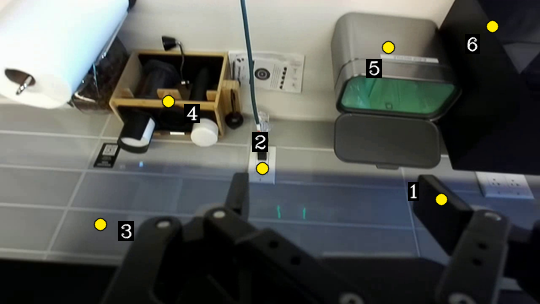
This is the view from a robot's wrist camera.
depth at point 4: 28.1 inches
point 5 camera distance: 25.5 inches
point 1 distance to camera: 5.3 inches
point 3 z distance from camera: 26.9 inches
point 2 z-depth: 30.7 inches
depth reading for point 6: 21.5 inches
